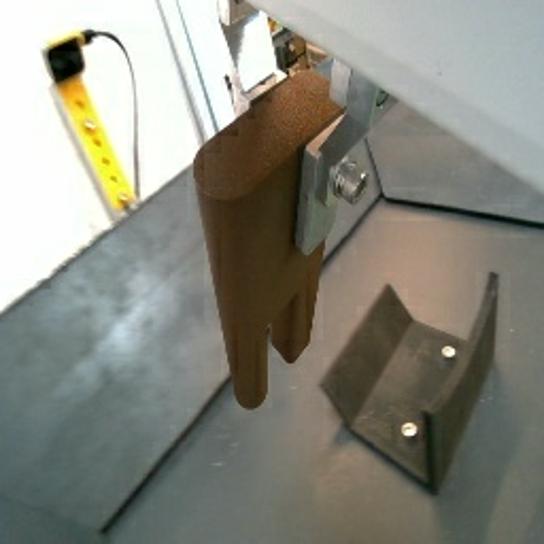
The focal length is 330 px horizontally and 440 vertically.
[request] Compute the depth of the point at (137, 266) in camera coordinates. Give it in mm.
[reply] about 405 mm
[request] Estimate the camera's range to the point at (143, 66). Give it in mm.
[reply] about 494 mm
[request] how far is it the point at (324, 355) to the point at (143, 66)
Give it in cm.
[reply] about 40.9 cm
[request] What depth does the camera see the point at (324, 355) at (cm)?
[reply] about 37.6 cm
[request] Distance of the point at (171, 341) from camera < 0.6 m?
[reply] yes
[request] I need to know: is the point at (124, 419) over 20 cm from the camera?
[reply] yes
